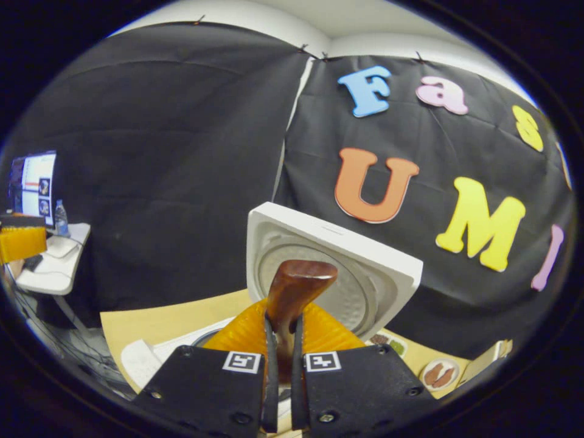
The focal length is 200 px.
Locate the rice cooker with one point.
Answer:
(356,302)

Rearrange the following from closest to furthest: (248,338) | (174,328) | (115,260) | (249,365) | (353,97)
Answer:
(249,365), (248,338), (174,328), (353,97), (115,260)

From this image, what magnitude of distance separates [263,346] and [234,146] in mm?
855

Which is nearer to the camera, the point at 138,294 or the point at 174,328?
the point at 174,328

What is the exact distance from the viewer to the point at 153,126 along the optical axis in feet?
2.126

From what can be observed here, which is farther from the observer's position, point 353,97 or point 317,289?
point 353,97

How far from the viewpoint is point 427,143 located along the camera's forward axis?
0.557 metres

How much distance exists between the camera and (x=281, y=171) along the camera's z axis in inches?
34.78

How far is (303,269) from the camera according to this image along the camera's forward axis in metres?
0.093

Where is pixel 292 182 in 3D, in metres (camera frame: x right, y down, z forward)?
(0.003, -0.183, 0.847)

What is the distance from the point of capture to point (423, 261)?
581 millimetres

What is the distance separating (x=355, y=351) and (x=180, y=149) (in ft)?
3.200

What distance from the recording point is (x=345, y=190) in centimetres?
76.0

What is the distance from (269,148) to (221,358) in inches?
33.13

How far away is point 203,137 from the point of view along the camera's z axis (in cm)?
75.5

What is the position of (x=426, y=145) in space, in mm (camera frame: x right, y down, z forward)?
(513, -314, 564)

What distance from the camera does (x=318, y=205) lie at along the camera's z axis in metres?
0.801

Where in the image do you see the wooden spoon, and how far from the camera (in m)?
(292, 292), 0.092 m

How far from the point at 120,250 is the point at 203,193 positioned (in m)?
0.679
